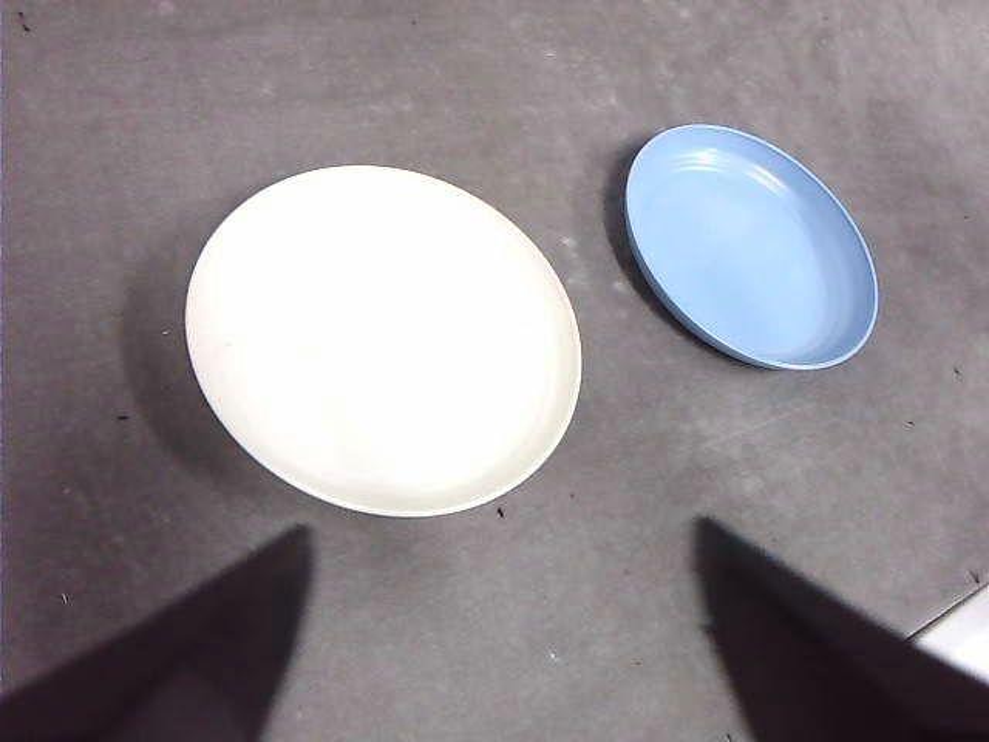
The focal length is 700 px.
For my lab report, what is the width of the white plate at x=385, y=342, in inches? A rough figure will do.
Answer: Approx. 8 inches
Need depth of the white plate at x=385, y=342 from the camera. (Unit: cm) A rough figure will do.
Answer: Approx. 38 centimeters
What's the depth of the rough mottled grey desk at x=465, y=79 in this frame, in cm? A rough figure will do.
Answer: Approx. 49 centimeters
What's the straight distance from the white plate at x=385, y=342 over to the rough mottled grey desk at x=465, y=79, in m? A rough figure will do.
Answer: Approx. 0.22 meters
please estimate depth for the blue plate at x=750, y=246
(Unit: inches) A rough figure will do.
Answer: Approx. 20 inches
